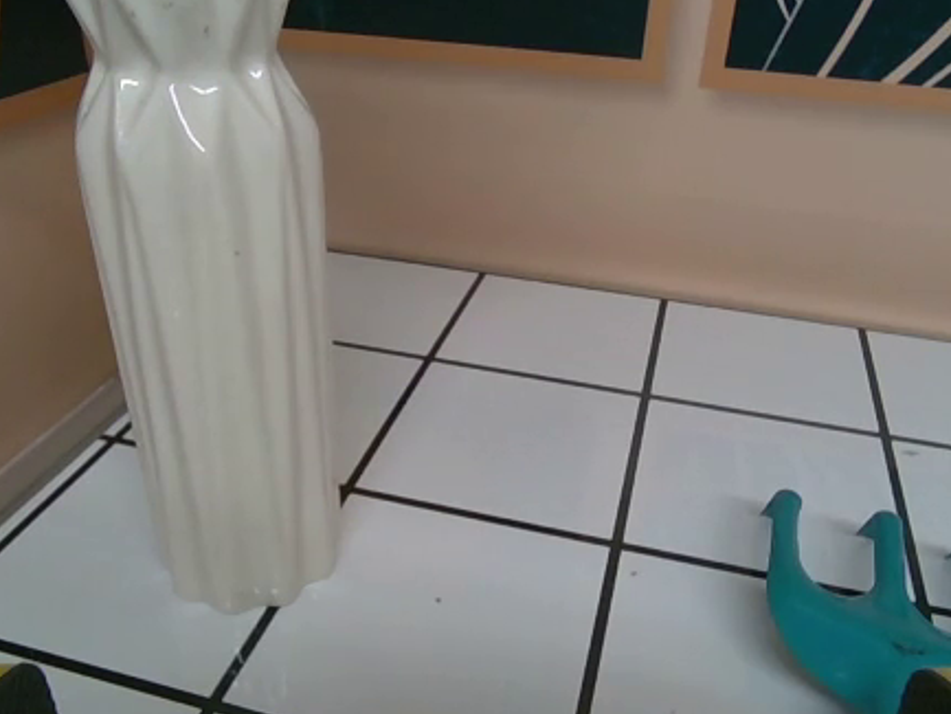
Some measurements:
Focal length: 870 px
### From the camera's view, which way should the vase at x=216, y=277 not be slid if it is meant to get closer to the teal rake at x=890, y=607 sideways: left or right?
left

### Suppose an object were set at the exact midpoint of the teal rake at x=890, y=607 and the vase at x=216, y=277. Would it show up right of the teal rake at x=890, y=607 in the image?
no

